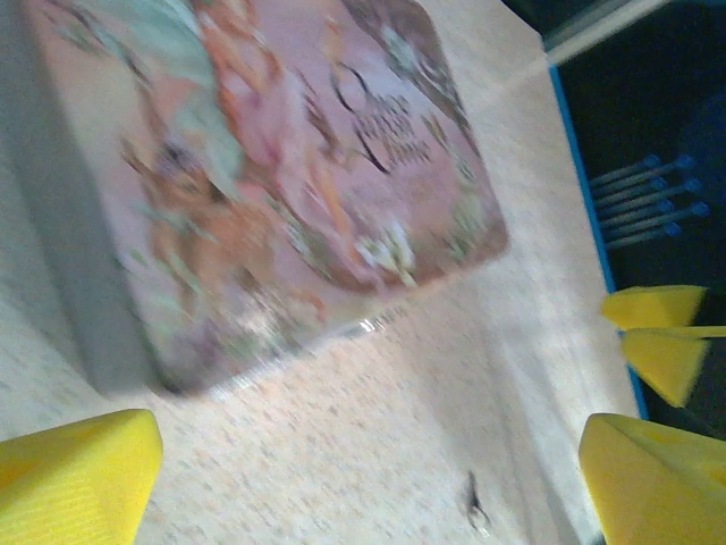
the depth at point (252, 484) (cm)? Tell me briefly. Point (252, 484) sits about 22.6 cm away.
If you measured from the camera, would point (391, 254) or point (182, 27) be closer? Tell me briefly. Looks like point (182, 27).
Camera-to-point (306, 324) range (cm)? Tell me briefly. 16.9 cm, roughly.
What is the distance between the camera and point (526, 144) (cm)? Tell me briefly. Around 58.2 cm.
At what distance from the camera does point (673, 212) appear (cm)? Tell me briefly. Maybe 65.3 cm.
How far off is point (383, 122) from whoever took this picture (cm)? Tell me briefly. Somewhere near 23.4 cm.
